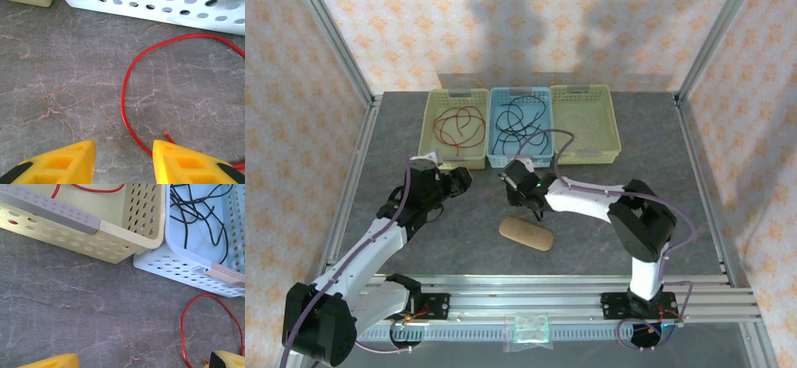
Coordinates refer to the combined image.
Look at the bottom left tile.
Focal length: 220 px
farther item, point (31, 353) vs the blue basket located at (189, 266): The blue basket located at (189, 266)
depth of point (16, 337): 20.6 cm
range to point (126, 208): 30.1 cm
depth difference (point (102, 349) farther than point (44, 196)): 7.0 cm
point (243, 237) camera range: 37.6 cm
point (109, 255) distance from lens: 25.2 cm
